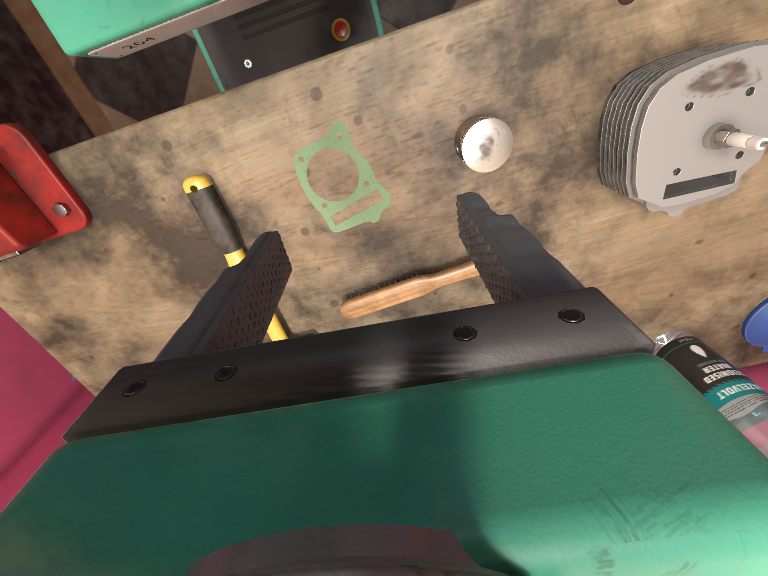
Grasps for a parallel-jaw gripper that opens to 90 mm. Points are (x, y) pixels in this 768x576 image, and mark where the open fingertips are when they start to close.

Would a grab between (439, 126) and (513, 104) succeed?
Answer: No

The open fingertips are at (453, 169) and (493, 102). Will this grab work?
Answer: Yes

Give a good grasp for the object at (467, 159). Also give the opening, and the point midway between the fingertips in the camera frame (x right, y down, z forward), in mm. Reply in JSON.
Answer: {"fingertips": [[461, 172], [500, 109]], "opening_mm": 77, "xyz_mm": [111, -168, 401]}

